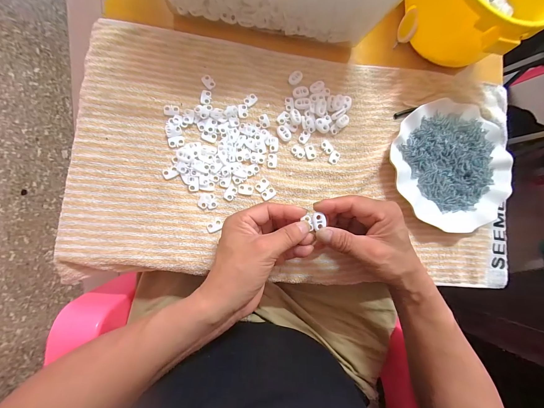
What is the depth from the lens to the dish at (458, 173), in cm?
33.9
